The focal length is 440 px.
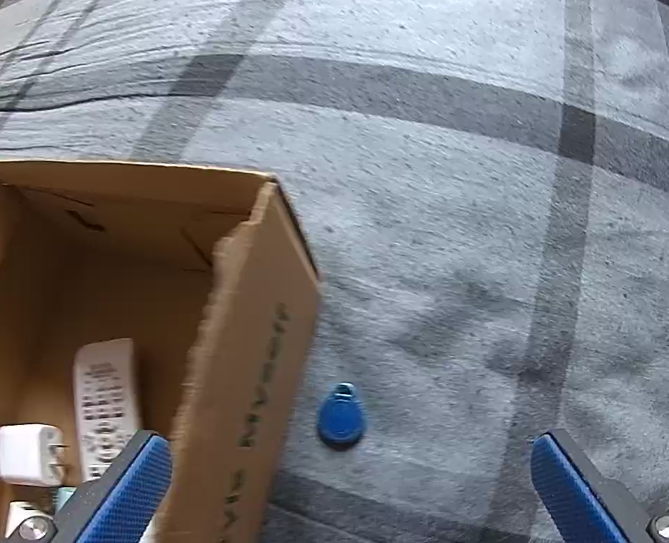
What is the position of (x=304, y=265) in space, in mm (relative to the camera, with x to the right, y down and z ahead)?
(-14, -3, 212)

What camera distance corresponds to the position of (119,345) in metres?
0.241

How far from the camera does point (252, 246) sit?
15.2cm

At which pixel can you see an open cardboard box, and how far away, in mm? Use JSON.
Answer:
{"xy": [234, 383], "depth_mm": 156}

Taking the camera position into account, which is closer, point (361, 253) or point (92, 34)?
point (361, 253)

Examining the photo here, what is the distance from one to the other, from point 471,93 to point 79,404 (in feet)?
1.127

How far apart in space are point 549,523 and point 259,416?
16.5 centimetres

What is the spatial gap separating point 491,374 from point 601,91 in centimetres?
24.9

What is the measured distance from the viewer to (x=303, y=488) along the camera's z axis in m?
0.219

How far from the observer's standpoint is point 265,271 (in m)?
0.166

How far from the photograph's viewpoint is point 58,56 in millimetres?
441

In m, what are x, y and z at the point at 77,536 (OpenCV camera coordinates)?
(-0.051, 0.050, 0.063)

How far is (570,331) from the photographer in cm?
22.7

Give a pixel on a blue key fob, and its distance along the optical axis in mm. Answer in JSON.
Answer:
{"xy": [341, 417], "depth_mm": 229}

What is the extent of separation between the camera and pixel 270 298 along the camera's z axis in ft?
0.578

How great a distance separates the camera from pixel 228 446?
15.9 centimetres

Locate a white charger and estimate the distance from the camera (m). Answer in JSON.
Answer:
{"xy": [26, 455], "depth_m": 0.219}

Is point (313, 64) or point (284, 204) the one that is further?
point (313, 64)

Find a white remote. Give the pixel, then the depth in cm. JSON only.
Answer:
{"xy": [105, 398], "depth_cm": 23.0}

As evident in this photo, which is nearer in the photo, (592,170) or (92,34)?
(592,170)

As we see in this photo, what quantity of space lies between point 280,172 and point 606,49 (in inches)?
12.23
